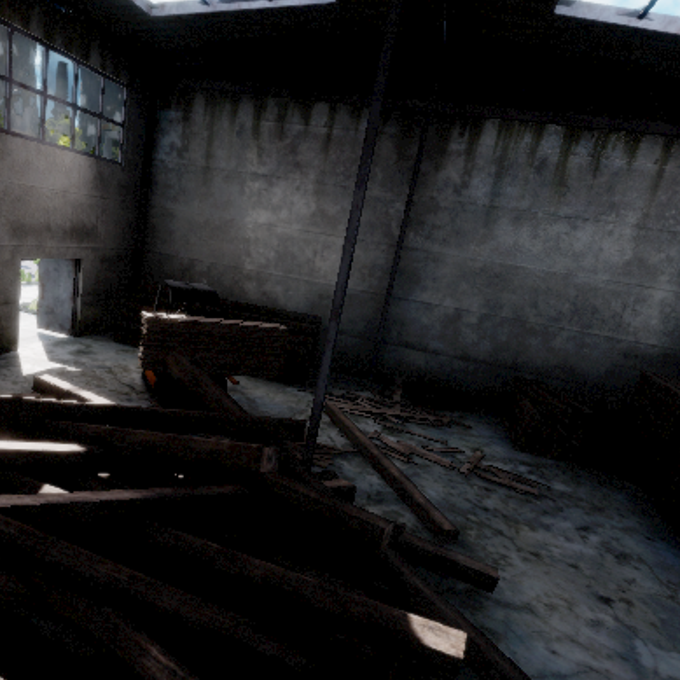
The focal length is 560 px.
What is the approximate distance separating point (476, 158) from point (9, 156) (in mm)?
11154

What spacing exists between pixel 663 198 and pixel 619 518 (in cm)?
833

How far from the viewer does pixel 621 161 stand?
14.9 m

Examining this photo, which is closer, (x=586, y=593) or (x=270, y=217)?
(x=586, y=593)

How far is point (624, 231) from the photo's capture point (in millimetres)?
15063

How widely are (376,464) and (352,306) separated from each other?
7211 millimetres

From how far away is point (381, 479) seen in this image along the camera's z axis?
963 centimetres

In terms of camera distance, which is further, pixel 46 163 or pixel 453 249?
pixel 453 249

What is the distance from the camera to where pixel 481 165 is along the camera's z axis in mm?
15399

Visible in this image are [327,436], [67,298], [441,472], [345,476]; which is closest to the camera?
[345,476]

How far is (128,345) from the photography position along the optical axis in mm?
15262

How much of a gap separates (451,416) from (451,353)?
224cm

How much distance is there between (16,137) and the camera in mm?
11639

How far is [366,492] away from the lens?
9.00m

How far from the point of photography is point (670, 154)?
14.7 metres

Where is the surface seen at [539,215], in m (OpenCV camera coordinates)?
(4.86, -3.02, 15.33)

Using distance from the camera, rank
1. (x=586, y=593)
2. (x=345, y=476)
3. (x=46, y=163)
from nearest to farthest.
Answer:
(x=586, y=593)
(x=345, y=476)
(x=46, y=163)

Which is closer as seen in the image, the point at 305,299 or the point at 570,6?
the point at 570,6

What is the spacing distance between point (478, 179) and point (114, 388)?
1051 cm

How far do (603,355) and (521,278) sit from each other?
2848 mm

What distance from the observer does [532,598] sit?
7.01 m

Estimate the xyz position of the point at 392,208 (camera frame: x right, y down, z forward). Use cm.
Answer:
(129, -346, 1590)

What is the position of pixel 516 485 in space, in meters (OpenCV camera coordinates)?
(3.13, 2.68, 10.52)
